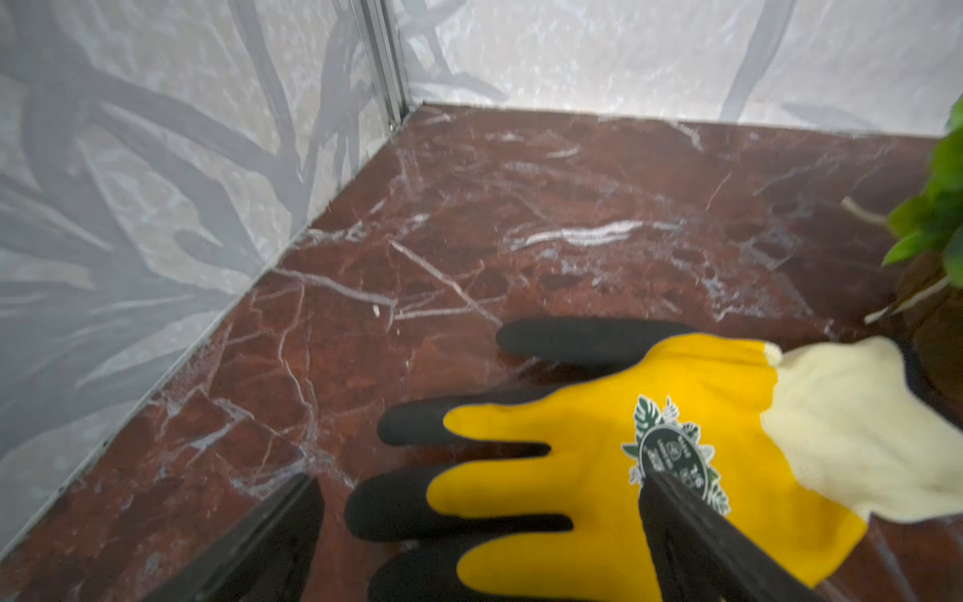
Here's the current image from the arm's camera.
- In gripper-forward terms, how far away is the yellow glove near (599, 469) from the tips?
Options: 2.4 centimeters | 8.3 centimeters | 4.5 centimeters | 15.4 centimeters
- 2.4 centimeters
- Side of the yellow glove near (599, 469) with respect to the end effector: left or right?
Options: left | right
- right
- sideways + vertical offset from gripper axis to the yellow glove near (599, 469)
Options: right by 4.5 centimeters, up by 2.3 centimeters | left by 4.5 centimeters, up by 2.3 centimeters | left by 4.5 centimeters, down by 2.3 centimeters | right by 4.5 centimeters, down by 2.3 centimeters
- right by 4.5 centimeters, down by 2.3 centimeters
